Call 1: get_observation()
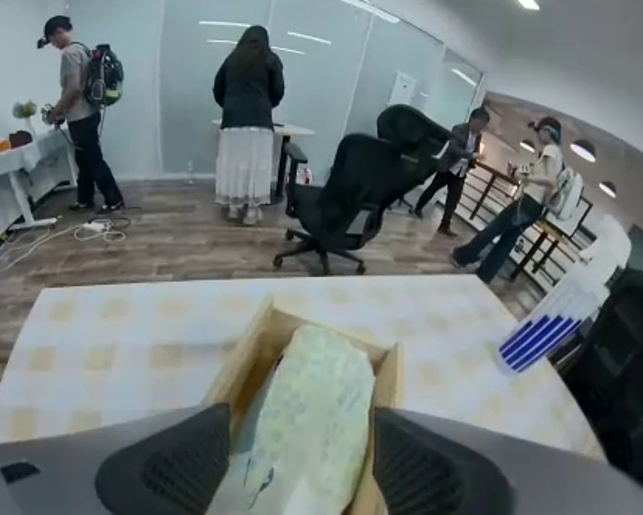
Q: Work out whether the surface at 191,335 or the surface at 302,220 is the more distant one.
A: the surface at 302,220
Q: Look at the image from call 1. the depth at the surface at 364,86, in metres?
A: approximately 2.70 meters
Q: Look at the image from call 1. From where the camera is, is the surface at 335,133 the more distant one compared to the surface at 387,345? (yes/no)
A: yes
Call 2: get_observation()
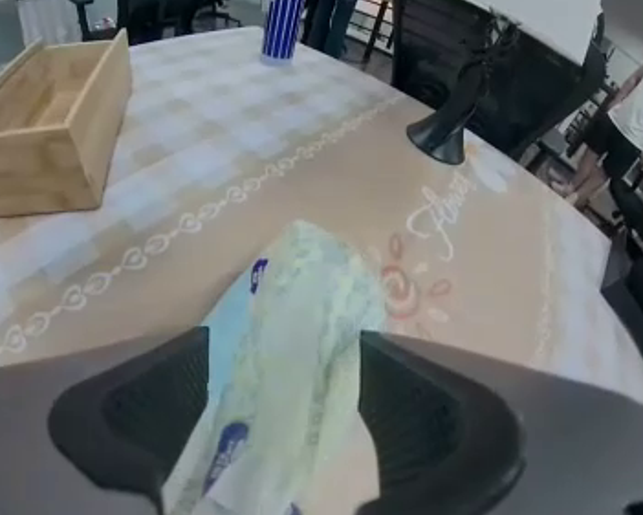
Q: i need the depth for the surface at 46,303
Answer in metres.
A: approximately 0.14 meters
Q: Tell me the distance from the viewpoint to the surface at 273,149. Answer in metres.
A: approximately 0.28 meters
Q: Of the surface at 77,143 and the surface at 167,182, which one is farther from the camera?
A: the surface at 167,182
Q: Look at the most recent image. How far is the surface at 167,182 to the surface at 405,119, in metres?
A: approximately 0.37 meters
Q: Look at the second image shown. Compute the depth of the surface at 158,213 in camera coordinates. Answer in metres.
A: approximately 0.20 meters
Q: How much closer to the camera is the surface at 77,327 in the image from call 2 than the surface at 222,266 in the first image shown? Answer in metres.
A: 1.38 meters
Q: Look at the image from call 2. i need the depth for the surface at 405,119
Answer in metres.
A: approximately 0.41 meters
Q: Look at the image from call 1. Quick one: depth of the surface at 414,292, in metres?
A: approximately 0.38 meters
